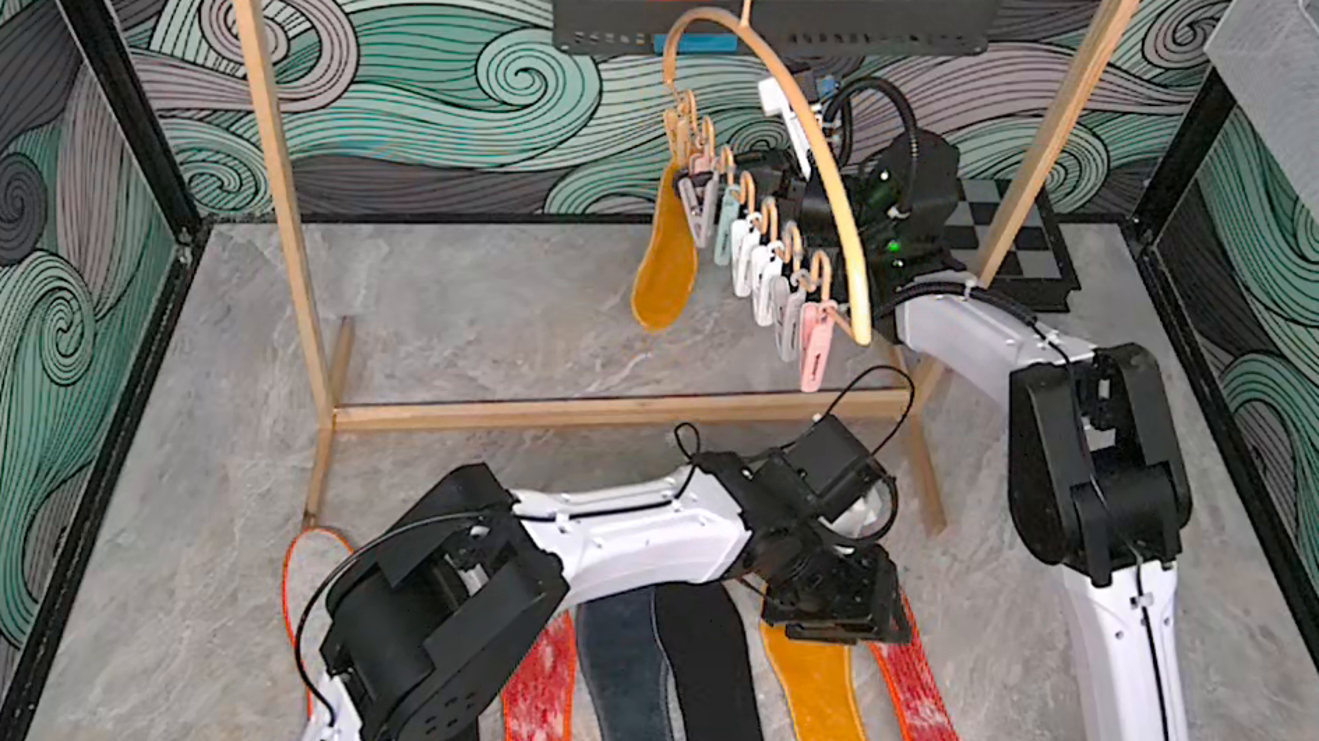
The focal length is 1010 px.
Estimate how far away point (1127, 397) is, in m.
0.633
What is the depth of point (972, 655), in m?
0.894
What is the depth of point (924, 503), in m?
0.983
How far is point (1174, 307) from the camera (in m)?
1.217
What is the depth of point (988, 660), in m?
0.894
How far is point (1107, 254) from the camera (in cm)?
121.6
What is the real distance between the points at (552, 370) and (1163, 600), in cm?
63.4
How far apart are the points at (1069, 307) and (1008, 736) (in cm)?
49.8
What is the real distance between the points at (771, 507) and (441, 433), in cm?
45.8
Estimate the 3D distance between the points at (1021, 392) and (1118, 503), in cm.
9.0
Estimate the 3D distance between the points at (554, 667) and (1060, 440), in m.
0.475
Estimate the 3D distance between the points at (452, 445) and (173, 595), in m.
0.287
